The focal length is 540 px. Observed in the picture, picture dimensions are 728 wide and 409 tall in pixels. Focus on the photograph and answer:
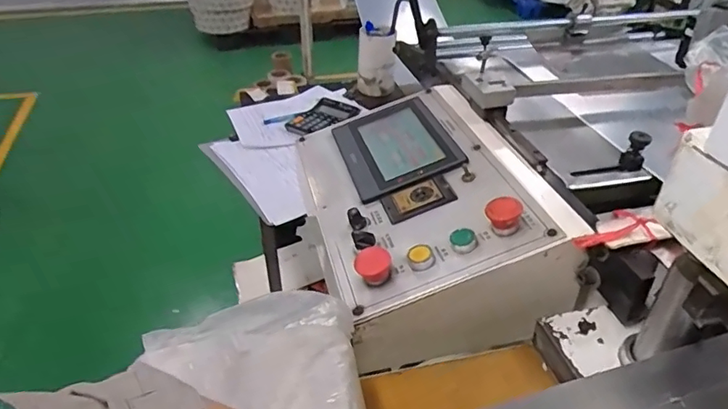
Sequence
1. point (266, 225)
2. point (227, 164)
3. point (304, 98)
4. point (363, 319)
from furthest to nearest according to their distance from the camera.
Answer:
1. point (304, 98)
2. point (227, 164)
3. point (266, 225)
4. point (363, 319)

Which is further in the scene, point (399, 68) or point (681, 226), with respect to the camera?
point (399, 68)

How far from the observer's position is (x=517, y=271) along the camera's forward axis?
1.834ft

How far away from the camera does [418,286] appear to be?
0.561 meters

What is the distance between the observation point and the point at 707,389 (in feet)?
1.310

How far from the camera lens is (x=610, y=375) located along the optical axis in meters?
0.414

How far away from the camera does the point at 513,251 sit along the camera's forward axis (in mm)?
560

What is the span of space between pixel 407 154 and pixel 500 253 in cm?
23.2

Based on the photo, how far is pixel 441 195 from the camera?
656mm

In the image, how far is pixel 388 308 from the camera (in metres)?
0.552

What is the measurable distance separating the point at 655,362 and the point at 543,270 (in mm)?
158

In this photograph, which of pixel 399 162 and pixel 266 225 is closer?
pixel 399 162

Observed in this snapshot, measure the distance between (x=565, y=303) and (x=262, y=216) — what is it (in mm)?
530

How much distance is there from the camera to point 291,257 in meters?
1.330

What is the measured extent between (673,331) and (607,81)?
475mm

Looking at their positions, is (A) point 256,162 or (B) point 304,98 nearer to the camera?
(A) point 256,162

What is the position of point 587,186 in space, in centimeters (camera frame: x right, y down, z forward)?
(27.1, -2.2, 64.9)

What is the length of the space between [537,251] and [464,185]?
0.147 metres

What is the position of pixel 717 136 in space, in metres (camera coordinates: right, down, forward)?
(0.234, -0.045, 0.355)

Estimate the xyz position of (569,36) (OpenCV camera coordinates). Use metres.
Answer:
(0.388, -0.317, 1.011)

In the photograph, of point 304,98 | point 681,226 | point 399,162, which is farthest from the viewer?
point 304,98

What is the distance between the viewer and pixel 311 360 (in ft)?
1.394

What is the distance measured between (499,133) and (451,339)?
1.067 ft
